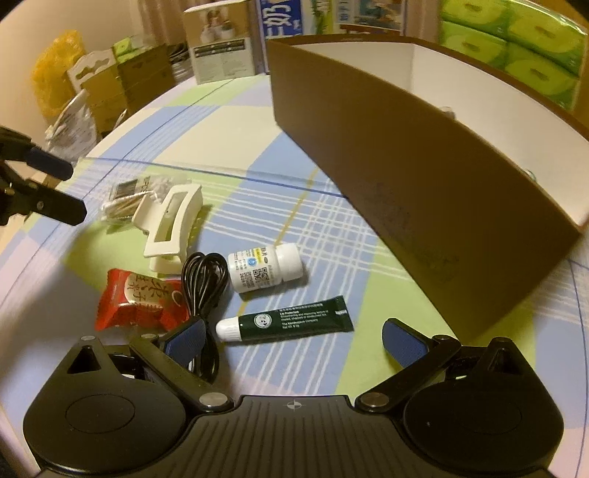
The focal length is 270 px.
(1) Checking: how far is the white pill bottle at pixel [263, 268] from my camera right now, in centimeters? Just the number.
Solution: 17.6
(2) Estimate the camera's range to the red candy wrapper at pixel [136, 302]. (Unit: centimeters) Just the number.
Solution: 15.2
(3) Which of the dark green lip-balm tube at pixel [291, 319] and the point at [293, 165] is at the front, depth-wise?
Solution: dark green lip-balm tube at pixel [291, 319]
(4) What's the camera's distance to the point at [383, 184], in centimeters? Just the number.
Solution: 18.0
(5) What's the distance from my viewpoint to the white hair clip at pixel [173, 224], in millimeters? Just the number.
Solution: 208
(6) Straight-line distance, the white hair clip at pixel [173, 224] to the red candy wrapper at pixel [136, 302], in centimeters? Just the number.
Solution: 7.8
